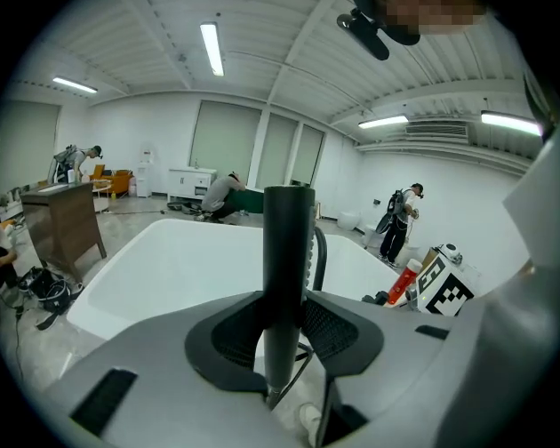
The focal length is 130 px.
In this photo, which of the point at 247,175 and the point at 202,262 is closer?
the point at 202,262

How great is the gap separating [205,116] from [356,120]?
369.1 cm

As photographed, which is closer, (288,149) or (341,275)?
(341,275)

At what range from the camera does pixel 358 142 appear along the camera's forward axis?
347.4 cm

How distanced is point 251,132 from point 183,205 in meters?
2.39

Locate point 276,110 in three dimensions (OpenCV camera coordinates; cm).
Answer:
(-8.3, -290.0, 284.9)

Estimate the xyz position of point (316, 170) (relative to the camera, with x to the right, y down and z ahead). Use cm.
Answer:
(106.7, -156.5, 368.1)

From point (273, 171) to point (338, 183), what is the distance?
6.666 feet

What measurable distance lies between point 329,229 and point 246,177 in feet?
8.39

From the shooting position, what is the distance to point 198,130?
2.62 m

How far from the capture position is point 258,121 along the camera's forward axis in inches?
115.00

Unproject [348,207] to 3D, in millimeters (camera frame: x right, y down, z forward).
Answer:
(2307, -556, 4206)

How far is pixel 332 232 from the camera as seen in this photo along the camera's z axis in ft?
10.48

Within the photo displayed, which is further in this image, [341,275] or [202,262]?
[341,275]

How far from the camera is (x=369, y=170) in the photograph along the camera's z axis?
349.3 centimetres

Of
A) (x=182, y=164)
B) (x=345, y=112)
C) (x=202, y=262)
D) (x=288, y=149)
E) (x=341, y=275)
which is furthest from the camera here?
(x=288, y=149)

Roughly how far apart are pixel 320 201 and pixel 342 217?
0.84m

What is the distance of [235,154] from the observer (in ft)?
10.17

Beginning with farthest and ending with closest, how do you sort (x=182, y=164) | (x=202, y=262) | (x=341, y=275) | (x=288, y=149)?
(x=288, y=149), (x=182, y=164), (x=341, y=275), (x=202, y=262)

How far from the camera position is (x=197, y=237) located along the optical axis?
0.77 metres

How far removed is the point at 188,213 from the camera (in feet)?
7.28

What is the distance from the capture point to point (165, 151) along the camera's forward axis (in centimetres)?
249.0

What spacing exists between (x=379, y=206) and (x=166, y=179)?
563.8cm
